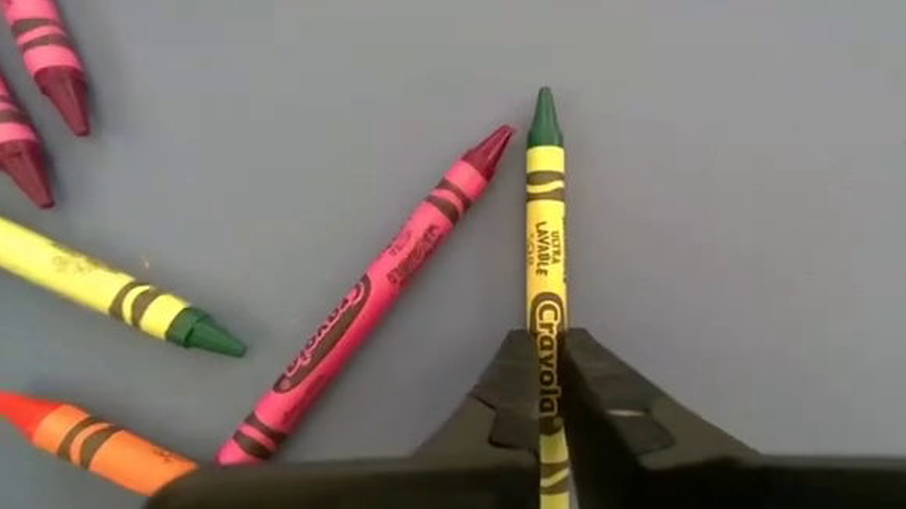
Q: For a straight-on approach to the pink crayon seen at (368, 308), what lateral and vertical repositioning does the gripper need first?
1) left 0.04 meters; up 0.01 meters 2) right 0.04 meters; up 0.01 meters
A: 1
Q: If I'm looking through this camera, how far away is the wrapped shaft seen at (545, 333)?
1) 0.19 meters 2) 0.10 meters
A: 2
